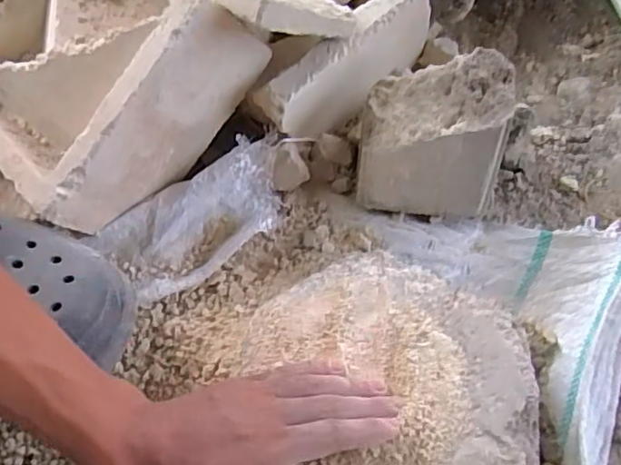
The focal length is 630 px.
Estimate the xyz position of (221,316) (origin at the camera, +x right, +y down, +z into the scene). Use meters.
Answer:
(-0.067, 0.064, 0.473)

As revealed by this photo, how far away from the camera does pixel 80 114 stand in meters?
0.49

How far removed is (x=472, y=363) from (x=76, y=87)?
1.169 ft

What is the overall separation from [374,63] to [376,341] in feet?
0.81

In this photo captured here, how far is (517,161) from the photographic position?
21.37 inches

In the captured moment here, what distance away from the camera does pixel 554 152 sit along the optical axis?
54.7 centimetres

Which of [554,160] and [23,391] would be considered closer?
[23,391]

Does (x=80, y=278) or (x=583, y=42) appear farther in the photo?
(x=583, y=42)

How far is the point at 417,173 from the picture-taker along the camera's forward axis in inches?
18.85

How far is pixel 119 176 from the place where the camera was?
0.47 meters

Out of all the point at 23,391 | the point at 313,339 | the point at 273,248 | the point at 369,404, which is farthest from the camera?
the point at 273,248

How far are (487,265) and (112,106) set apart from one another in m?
0.30

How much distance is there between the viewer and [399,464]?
15.07 inches

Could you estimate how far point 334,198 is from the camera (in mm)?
528

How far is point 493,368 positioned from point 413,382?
2.10 inches

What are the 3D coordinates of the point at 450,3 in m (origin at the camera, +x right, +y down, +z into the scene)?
(0.127, -0.207, 0.565)

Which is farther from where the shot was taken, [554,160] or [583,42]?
[583,42]

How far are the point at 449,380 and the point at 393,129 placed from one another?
0.613 feet

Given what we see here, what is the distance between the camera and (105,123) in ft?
1.42

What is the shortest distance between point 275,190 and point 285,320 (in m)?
0.13

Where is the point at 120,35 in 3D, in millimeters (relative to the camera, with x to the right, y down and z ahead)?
(-138, -142, 453)

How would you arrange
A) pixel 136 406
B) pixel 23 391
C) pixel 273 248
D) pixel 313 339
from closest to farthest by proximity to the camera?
pixel 23 391 < pixel 136 406 < pixel 313 339 < pixel 273 248

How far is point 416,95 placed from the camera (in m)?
0.47
